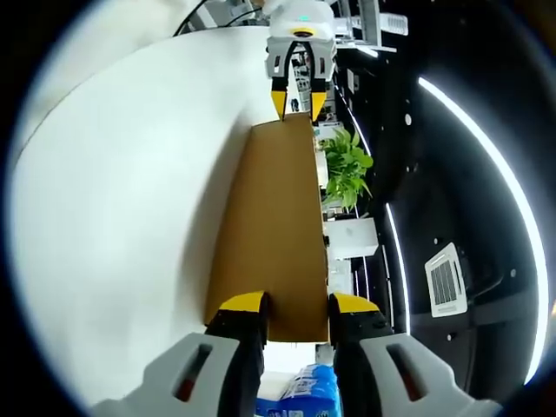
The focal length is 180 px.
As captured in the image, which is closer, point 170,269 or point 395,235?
point 170,269

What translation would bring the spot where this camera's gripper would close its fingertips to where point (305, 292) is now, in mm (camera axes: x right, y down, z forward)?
(-3, -1, -13)

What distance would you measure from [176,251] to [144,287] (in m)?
0.04

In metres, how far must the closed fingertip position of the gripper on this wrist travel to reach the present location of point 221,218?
0.10

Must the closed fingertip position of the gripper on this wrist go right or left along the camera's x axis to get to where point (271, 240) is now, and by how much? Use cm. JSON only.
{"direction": "left", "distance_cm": 2.8}

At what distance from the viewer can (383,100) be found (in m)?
3.19

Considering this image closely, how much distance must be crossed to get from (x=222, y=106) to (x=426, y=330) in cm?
391.8

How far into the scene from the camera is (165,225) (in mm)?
99

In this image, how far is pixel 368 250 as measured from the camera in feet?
17.11

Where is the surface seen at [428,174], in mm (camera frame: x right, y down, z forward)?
(2187, -606, 2302)

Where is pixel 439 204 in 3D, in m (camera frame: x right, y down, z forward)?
(2.213, -0.110, 2.112)

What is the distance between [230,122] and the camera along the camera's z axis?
0.654ft

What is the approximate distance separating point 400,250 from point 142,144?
4314 mm

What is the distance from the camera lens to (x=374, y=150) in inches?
169.98

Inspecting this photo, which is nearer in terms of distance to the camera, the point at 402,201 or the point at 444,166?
the point at 444,166

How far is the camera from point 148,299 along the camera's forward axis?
72 mm

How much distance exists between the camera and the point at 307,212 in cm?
15.0

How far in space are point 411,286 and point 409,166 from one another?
2.39m

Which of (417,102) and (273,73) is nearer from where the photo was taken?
(273,73)

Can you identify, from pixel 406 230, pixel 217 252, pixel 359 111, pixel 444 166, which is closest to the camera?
pixel 217 252

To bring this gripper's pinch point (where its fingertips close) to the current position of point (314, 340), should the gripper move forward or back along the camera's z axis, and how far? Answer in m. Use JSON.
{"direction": "back", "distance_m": 0.033}

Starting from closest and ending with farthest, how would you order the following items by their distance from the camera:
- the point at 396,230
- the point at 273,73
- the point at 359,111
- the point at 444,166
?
1. the point at 273,73
2. the point at 444,166
3. the point at 396,230
4. the point at 359,111

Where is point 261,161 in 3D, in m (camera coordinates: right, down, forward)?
(-0.036, -0.057, 0.199)

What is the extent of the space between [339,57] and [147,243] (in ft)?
18.56

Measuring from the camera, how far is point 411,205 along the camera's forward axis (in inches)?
117.64

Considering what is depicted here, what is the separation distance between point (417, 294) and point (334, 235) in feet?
9.93

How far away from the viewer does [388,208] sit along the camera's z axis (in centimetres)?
405.9
